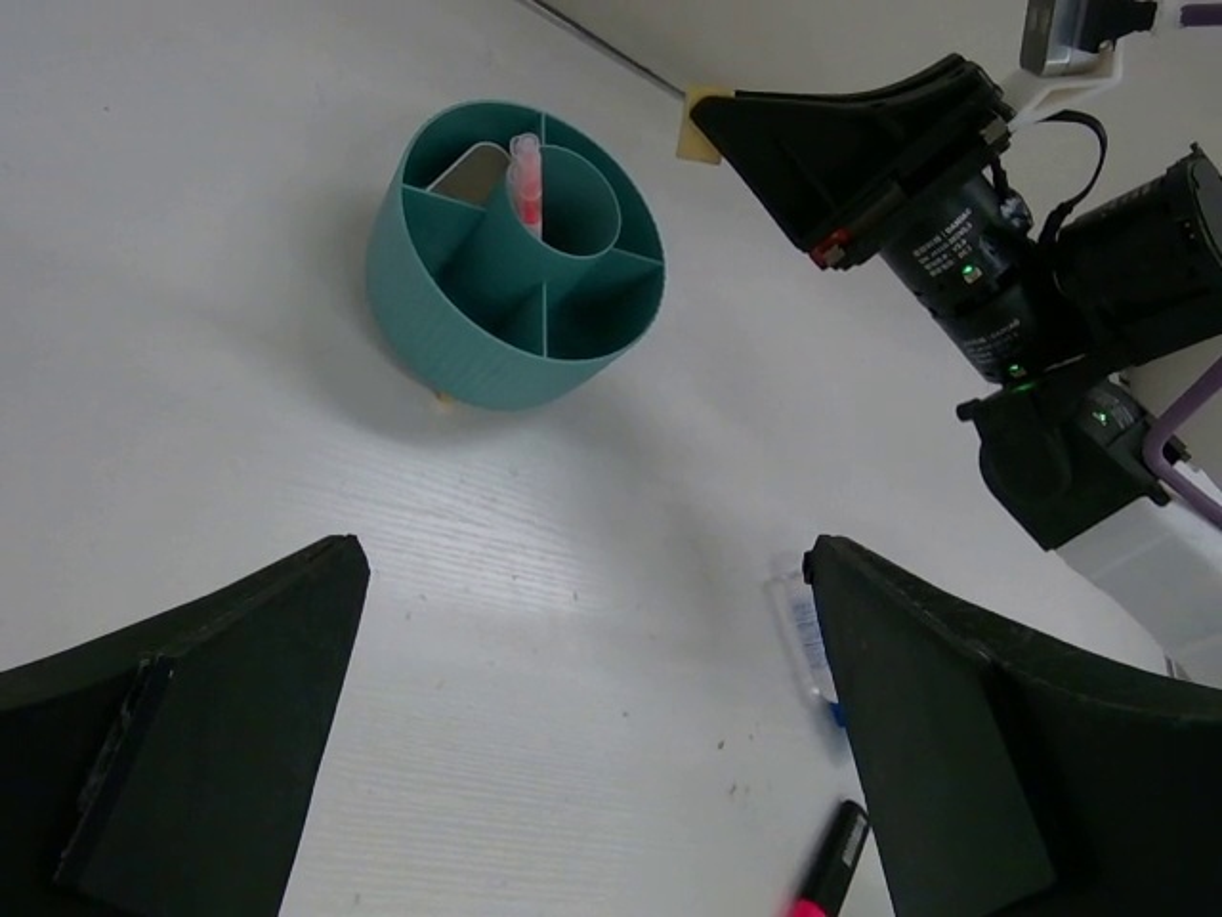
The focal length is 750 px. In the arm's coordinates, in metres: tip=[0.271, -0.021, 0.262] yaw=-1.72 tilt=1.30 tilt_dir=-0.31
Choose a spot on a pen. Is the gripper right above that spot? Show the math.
Pen: at (825, 887)
Going straight down, the gripper lands at: (336, 670)
Offset right in the picture ≈ 0.297 m
Offset up in the picture ≈ -0.114 m
Picture right, in the arm's axes = (cos(yaw), sin(yaw)) = (cos(-1.72), sin(-1.72)) = (-0.149, -0.989)
Picture up, in the arm's axes = (-sin(yaw), cos(yaw)) = (0.989, -0.149)
Move = offset right × picture right + offset up × picture up = 0.297 × (-0.149, -0.989) + (-0.114) × (0.989, -0.149) = (-0.157, -0.277) m
Target = tip + move = (0.271, -0.021) + (-0.157, -0.277) = (0.114, -0.298) m
Length of the move = √((-0.157)² + (-0.277)²) = 0.318 m
Lined up (within 0.02 m)? 0.318 ≥ 0.02, so no
